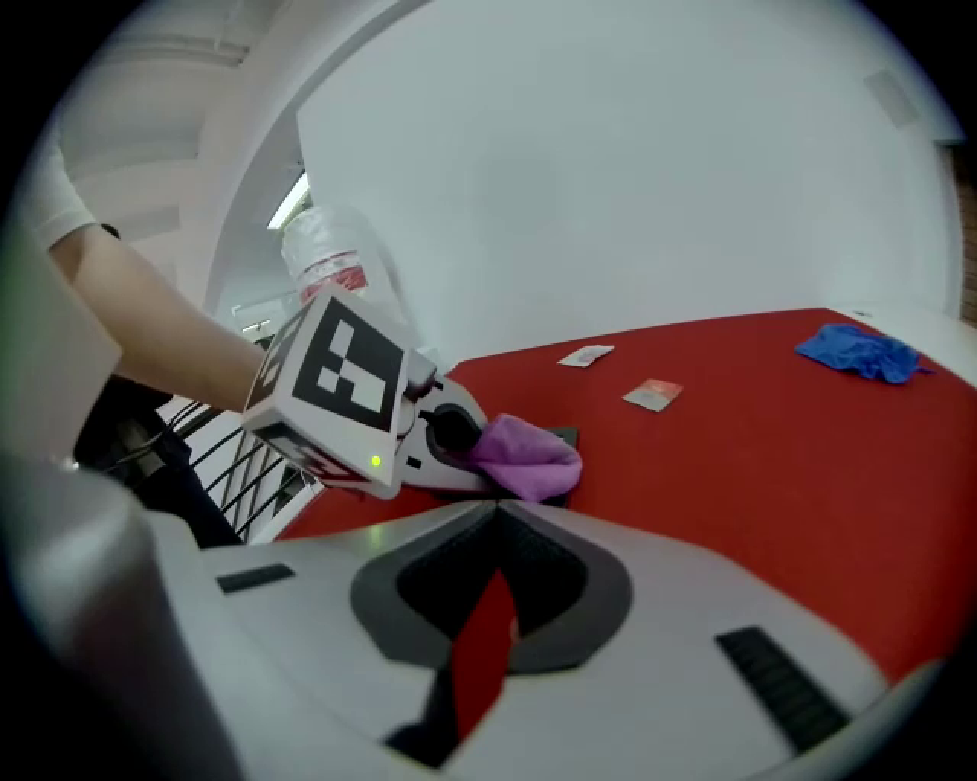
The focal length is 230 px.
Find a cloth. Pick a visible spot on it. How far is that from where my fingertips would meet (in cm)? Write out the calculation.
Where the fingertips would meet: pixel (478, 496), depth ≈ 10.7 cm
Cloth: pixel (525, 453), depth ≈ 19.0 cm
Ahead = object depth - fingertip depth = 19.0 - 10.7 = 8.3 cm
Right of the fingertips ≈ 3.5 cm
Down from the fingertips ≈ 0.2 cm
Straight-line distance = √(ahead² + right² + down²) = √(8.3² + 3.5² + 0.2²) = 9.0 cm
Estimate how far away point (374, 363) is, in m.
0.112
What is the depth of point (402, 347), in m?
0.134
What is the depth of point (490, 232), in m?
0.540
